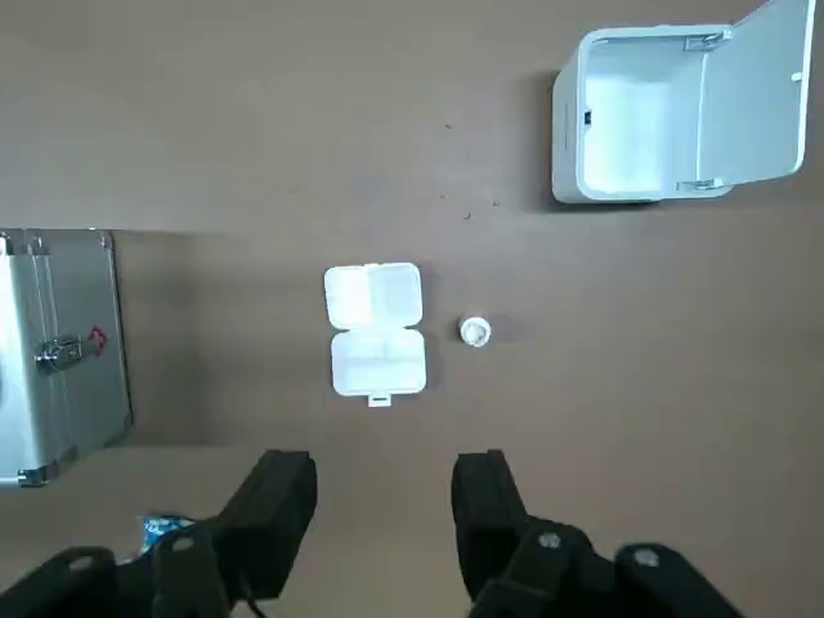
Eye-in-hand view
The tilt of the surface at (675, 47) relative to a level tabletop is 89°.
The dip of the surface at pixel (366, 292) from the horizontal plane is 10°.
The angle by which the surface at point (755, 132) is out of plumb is 6°.
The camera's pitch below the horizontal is 81°.
